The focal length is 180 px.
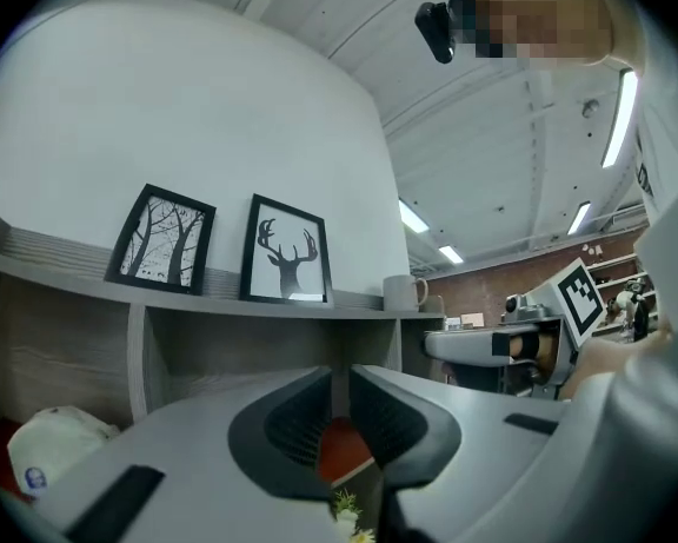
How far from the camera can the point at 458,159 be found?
5.061 ft

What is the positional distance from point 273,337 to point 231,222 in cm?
20.1

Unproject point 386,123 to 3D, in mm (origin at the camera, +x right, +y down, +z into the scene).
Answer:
(419, -1325, 1292)

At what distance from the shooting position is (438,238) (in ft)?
10.683

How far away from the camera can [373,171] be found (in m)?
0.641

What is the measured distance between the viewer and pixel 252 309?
5.47 inches

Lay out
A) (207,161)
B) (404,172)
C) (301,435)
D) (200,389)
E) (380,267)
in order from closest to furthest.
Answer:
(301,435)
(200,389)
(207,161)
(380,267)
(404,172)

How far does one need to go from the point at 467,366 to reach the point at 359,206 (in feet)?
1.563

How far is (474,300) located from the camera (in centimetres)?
386.6

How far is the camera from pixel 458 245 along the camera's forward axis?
11.188 feet

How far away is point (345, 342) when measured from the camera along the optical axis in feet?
1.151

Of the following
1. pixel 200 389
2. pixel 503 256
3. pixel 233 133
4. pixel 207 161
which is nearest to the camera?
pixel 200 389

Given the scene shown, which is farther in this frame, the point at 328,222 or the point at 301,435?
the point at 328,222

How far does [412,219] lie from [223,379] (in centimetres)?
219.4

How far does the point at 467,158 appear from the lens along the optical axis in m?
1.503

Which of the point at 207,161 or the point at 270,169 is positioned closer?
the point at 207,161

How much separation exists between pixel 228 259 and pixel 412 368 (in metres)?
0.534

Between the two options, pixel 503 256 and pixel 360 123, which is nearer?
pixel 360 123

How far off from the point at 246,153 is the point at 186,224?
0.206 m

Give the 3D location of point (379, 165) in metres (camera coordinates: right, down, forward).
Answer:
(0.175, -0.462, 0.699)

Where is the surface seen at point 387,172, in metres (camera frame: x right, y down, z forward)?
(0.220, -0.450, 0.733)

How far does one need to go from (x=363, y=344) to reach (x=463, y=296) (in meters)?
5.008

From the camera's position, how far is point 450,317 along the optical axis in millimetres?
4196
